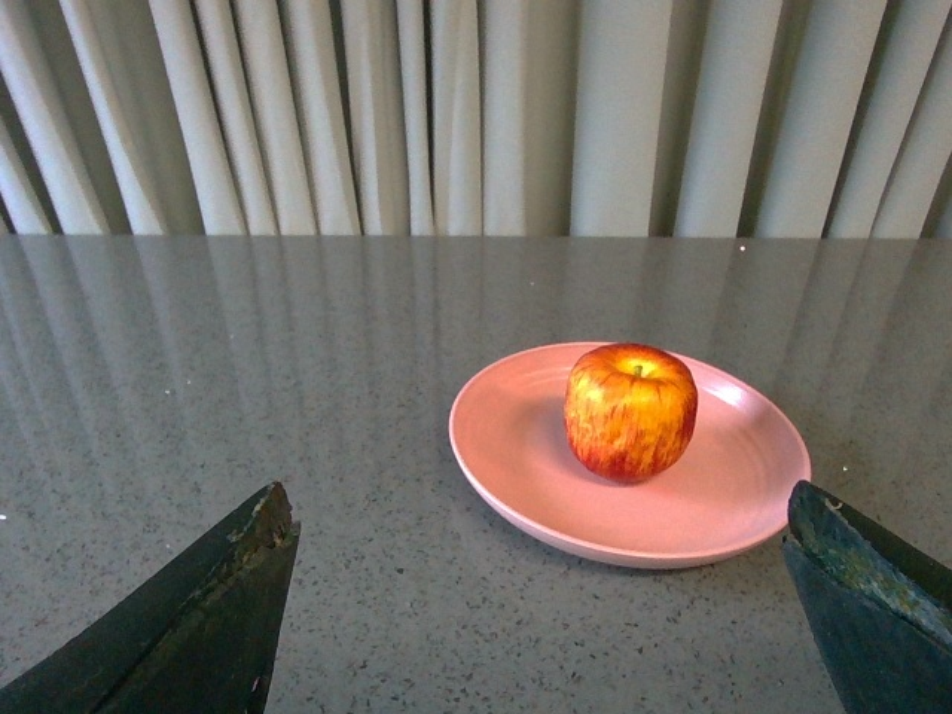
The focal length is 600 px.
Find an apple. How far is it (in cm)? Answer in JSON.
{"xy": [629, 393], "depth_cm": 29.1}
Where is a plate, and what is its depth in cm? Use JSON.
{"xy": [716, 505], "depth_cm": 31.0}
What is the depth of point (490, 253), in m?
0.675
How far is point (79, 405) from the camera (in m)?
0.398
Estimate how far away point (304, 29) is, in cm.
59.6
